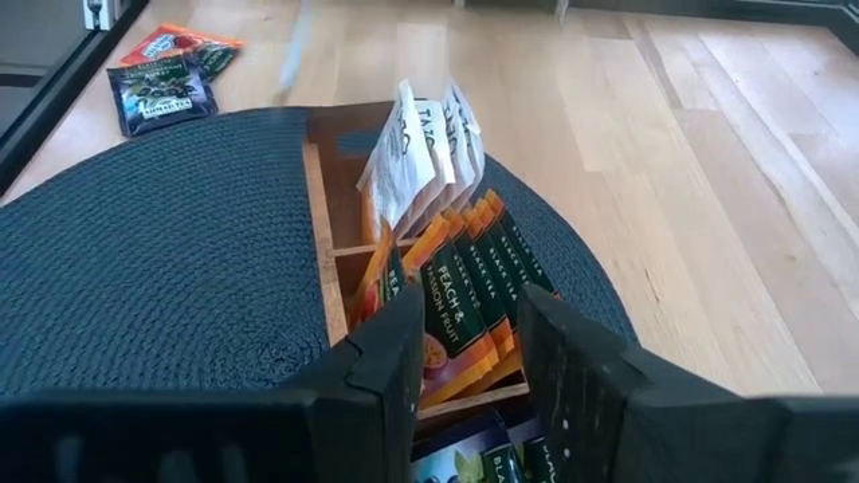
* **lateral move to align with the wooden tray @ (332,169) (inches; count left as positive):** +2.7
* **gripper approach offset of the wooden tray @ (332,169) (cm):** 15.0
